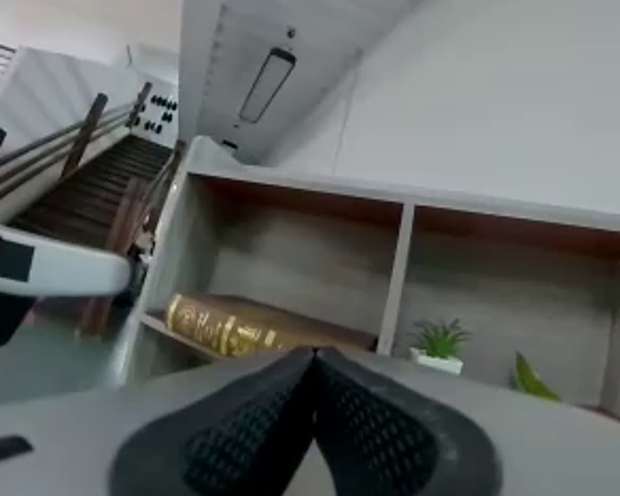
Operator: How far is the surface at (366,266) from where the picture was taken?
Robot: roughly 45.8 centimeters
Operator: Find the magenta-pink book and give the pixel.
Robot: not in this picture
Operator: whats closer to the camera the surface at (268,143) or the book near (238,325)
Robot: the book near (238,325)
